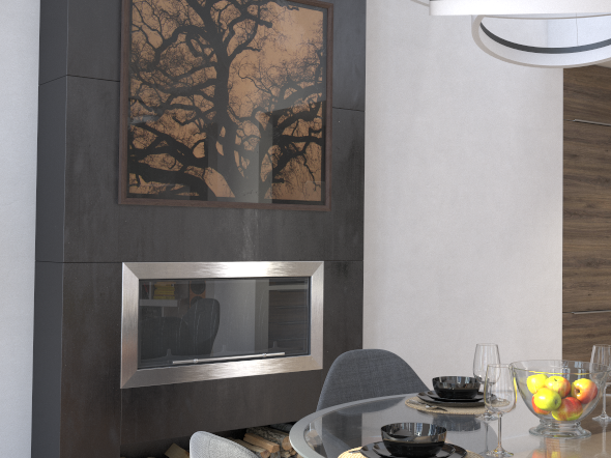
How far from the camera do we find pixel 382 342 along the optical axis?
4.98 m

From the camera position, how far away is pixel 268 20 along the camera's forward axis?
4.16m

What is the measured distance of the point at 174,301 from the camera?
3923mm

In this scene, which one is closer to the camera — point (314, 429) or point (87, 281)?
point (314, 429)

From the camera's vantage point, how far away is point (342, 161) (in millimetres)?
4422

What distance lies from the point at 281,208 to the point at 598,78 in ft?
9.69

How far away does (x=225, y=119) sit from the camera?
4035mm

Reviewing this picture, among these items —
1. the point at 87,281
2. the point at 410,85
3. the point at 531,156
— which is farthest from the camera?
the point at 531,156

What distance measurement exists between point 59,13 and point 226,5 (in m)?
0.72

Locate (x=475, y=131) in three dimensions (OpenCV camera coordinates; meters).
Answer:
(1.01, -0.58, 5.40)

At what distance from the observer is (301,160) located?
4269mm

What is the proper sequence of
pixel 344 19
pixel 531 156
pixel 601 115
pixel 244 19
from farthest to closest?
pixel 601 115, pixel 531 156, pixel 344 19, pixel 244 19

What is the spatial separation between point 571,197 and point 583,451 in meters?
3.82

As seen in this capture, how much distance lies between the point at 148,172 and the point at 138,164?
0.18ft

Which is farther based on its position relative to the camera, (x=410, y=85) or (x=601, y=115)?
(x=601, y=115)

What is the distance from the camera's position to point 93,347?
146 inches

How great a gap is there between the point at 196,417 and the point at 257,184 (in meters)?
1.04

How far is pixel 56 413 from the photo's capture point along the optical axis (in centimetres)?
366

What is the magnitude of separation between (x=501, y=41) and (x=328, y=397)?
54.3 inches

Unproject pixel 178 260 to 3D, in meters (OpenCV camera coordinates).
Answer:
(-0.53, 0.13, 3.92)

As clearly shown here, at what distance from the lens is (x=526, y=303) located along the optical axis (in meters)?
5.65

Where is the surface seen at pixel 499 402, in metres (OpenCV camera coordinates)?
(0.48, 0.42, 2.23)

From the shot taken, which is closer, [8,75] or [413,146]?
[8,75]
